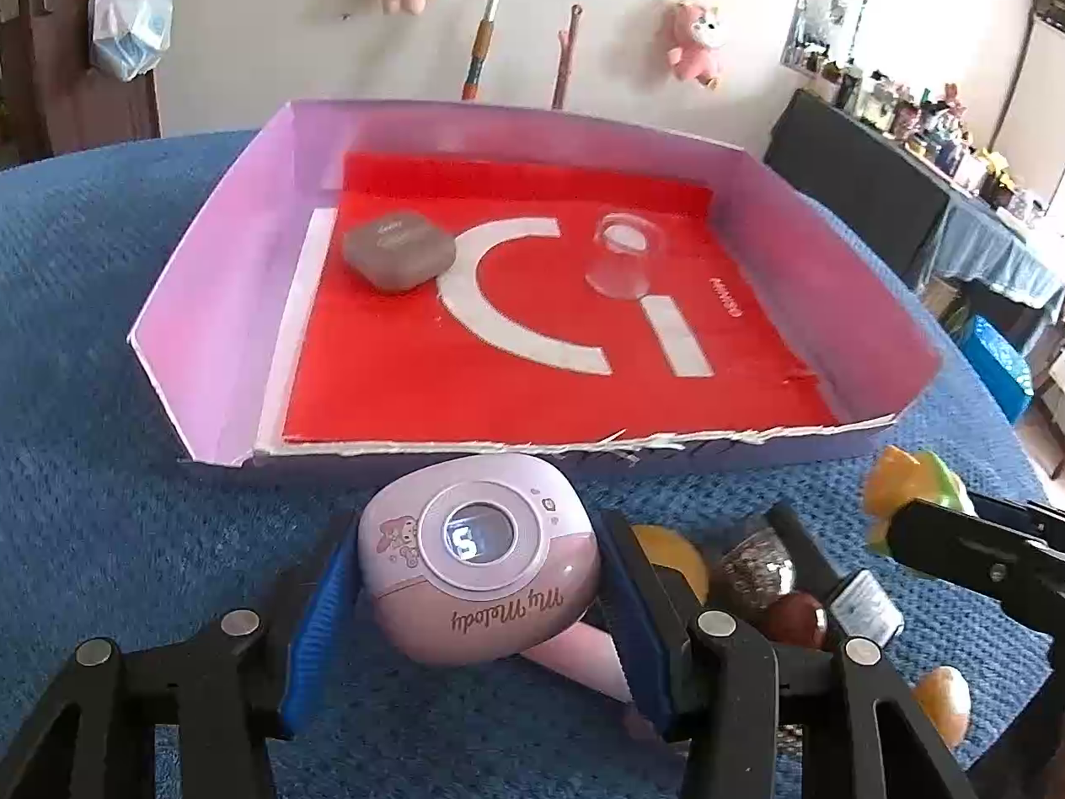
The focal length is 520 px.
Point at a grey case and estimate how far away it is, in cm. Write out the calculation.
Pixel: (398, 249)
Edge pixels: (351, 269), (450, 234)
Apparent size = sqrt((450 - 351)^2 + (269 - 234)^2) = 105 px
Actual size: about 5.5 cm
Depth = focal length * actual size / apparent size = 520 * 5.5 / 105 = 27.2 cm
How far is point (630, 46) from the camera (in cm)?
111.0
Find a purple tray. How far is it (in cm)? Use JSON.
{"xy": [202, 290], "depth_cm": 16.8}
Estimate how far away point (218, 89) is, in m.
1.095
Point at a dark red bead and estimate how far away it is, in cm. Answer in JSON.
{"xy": [796, 619], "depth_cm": 13.5}
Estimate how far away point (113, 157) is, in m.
0.358
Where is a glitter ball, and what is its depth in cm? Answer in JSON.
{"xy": [754, 572], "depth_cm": 14.4}
